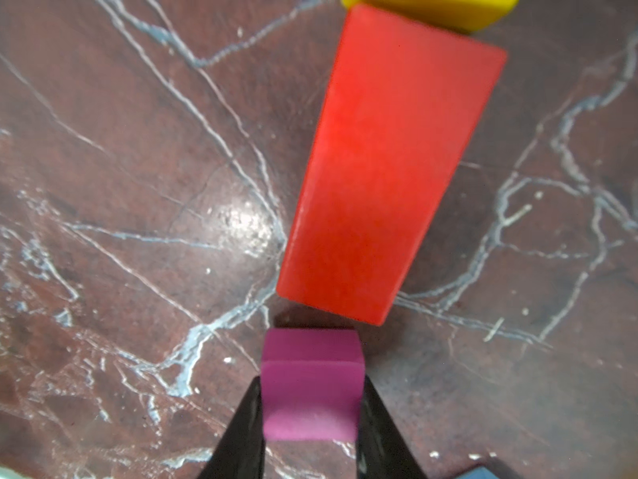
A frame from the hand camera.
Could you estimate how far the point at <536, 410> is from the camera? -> approximately 0.099 m
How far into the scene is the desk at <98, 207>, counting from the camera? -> approximately 0.081 m
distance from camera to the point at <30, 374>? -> approximately 0.115 m
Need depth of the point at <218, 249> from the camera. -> approximately 0.084 m
